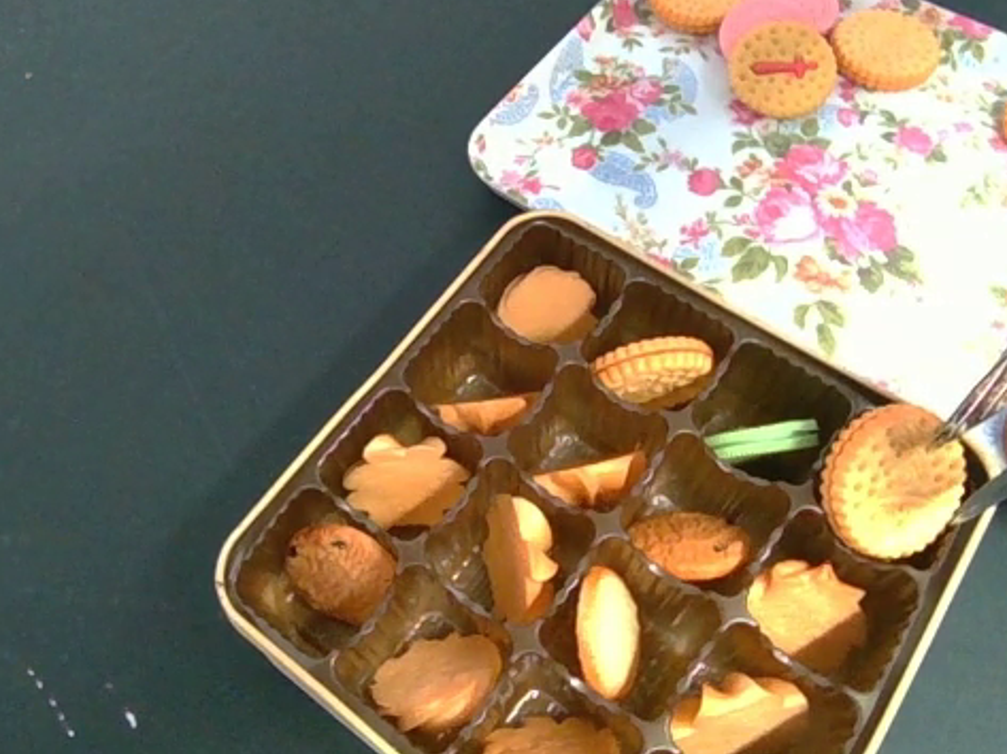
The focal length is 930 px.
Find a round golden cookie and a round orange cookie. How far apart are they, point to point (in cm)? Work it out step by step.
Round golden cookie: at (886, 45), depth ≈ 42.6 cm
Round orange cookie: at (780, 62), depth ≈ 41.9 cm
Offset across the image ≈ 5.3 cm
Depth offset = 42.6 - 41.9 = 0.7 cm
Straight-line distance = √(offset across the image² + depth offset²) = √(5.3² + 0.7²) = 5.3 cm
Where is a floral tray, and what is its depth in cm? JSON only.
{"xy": [861, 220], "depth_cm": 39.0}
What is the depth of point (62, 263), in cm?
41.0
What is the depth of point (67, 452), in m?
0.362
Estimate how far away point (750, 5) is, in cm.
44.3
